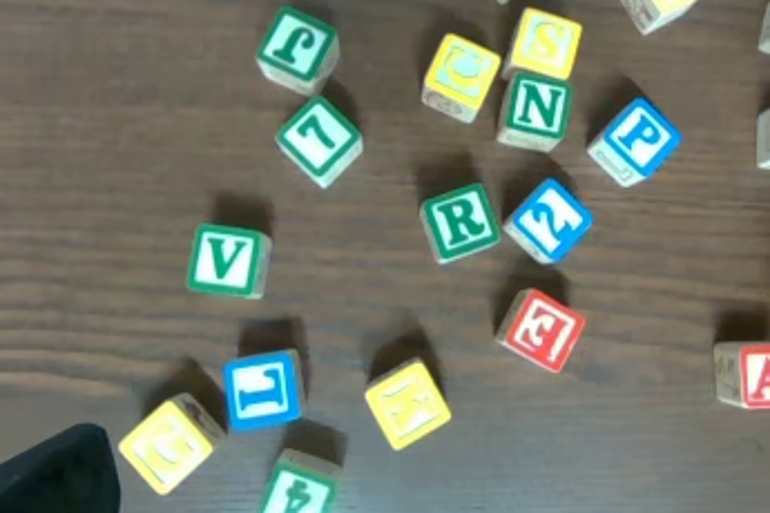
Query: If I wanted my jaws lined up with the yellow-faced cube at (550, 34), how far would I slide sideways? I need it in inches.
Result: 1.8 to the right
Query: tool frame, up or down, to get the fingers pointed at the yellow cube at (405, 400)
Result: down
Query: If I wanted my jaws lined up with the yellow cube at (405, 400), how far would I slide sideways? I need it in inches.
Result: 0.9 to the left
